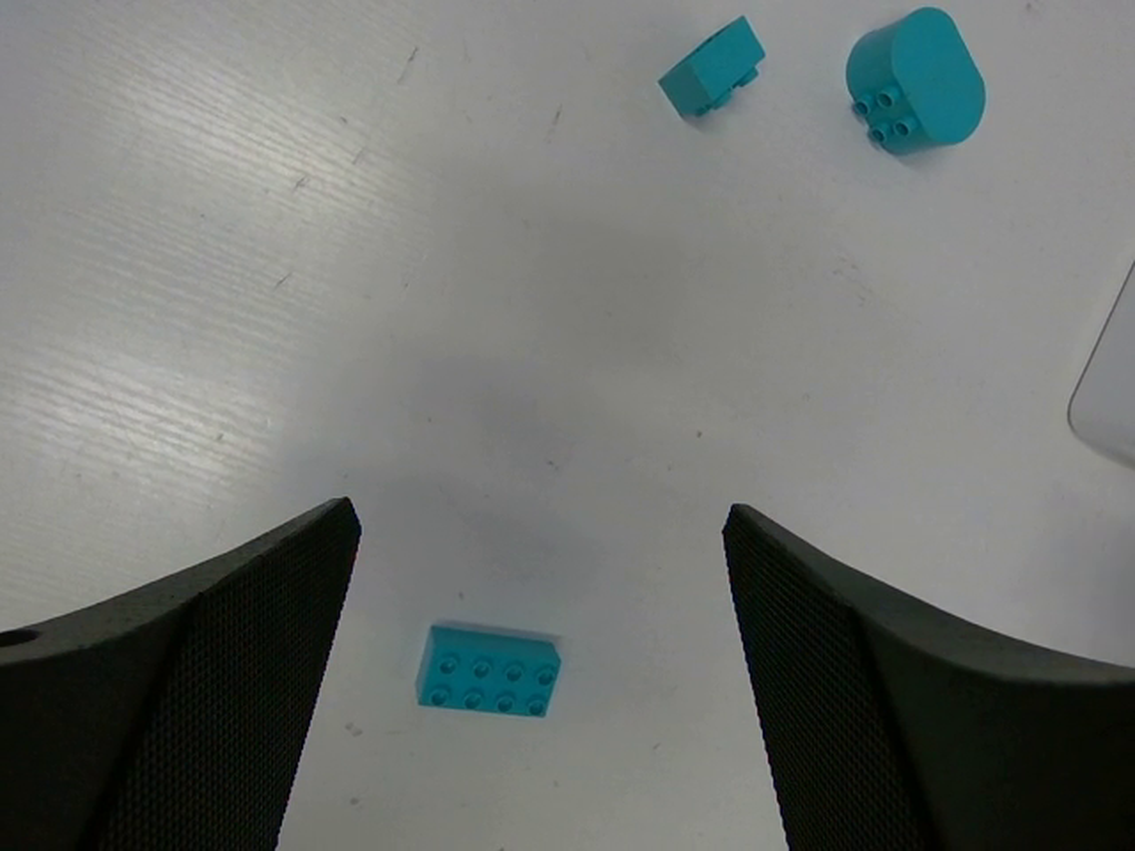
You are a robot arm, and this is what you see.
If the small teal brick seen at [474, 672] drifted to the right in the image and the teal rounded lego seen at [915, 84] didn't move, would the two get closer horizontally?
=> Yes.
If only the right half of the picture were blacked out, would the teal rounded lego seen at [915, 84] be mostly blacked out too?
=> Yes.
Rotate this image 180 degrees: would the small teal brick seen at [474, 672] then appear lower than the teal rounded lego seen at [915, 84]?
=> No.
